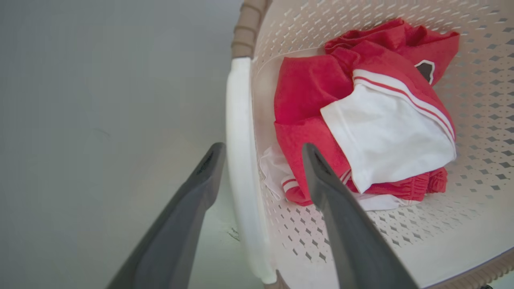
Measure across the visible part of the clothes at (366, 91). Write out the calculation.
Real span ~ 14.9 cm
Edge pixels: (354, 31), (386, 182)
Span in the image = sqrt((386 - 354)**2 + (182 - 31)**2) = 154 px
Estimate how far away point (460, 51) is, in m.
0.195
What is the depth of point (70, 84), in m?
0.189
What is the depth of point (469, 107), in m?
0.202
